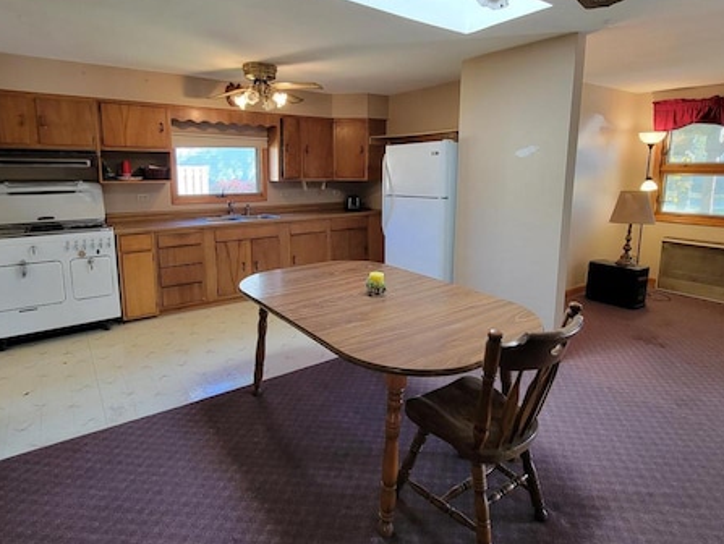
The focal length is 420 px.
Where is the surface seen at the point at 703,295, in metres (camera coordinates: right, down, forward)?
(3.78, 0.23, 4.88)

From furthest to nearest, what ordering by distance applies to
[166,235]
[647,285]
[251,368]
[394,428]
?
1. [647,285]
2. [166,235]
3. [251,368]
4. [394,428]

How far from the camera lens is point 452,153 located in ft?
12.0

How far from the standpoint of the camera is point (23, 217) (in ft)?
10.9

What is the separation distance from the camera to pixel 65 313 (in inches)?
134

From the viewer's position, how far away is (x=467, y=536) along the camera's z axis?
1.77 m

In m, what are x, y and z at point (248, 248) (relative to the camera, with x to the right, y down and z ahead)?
(-1.22, -0.27, 4.44)

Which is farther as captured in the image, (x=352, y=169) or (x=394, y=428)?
(x=352, y=169)

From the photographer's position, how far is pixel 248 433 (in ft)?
7.73

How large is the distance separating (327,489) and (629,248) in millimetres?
4419

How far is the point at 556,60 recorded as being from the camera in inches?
115

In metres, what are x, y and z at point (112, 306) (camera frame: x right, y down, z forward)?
(-2.20, 0.29, 3.65)

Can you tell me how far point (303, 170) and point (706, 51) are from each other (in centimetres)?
384

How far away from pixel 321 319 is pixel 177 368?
1.74 metres

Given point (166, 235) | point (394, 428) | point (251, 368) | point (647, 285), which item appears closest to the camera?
point (394, 428)

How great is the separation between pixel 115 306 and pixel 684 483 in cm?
403

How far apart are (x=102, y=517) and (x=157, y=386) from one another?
3.61ft

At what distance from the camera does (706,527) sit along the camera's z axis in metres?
1.85

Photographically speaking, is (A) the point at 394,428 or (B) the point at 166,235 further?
(B) the point at 166,235

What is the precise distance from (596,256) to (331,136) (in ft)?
11.5

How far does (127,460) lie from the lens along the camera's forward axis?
2.12 metres

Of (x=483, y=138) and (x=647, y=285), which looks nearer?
(x=483, y=138)

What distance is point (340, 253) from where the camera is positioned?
5179mm
